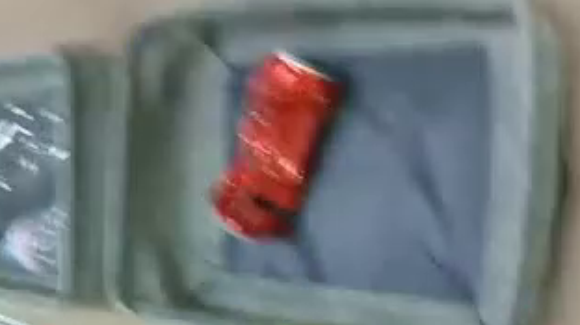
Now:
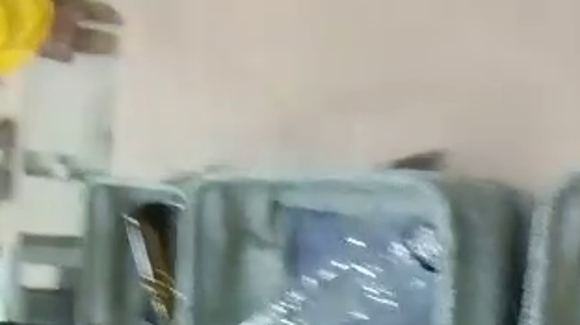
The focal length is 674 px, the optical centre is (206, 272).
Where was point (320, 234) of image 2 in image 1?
[6, 122]
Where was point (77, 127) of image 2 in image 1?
out of view
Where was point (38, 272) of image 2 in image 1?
out of view
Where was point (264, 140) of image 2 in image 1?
out of view
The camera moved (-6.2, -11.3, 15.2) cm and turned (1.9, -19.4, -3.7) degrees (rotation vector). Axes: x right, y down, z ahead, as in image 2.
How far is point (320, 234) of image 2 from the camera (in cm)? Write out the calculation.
Match in image 1: (6, 122)
Lens distortion: too large to triangulate
Depth ≈ 59.5 cm
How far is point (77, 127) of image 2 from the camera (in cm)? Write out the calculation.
Match in image 1: out of view, so can't triangulate
Depth ≈ 230.2 cm
